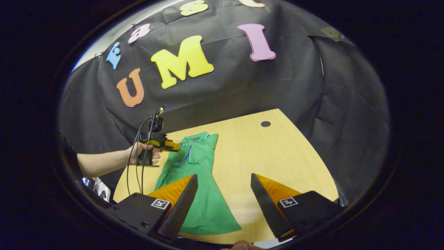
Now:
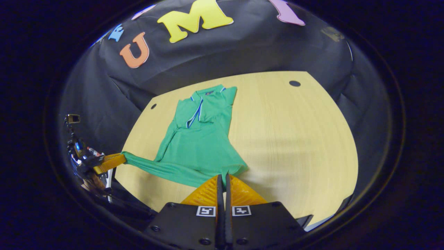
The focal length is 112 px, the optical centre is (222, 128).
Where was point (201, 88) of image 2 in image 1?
[189, 134]
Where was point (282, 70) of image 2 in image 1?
[256, 112]
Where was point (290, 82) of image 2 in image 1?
[261, 124]
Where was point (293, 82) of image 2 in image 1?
[264, 123]
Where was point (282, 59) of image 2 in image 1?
[255, 103]
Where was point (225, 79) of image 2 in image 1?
[209, 126]
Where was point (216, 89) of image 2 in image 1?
[201, 135]
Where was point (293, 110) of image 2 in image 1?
[262, 149]
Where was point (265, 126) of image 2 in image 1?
[240, 165]
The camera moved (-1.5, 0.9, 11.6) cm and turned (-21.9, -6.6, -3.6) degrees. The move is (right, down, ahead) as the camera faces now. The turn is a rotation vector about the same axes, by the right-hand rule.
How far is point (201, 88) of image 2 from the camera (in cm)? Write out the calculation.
Same point in image 1: (189, 134)
Lens distortion: too large to triangulate
Estimated depth ≈ 57.1 cm
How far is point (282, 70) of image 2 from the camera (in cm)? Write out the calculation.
Same point in image 1: (256, 112)
Lens distortion: too large to triangulate
Estimated depth ≈ 45.7 cm
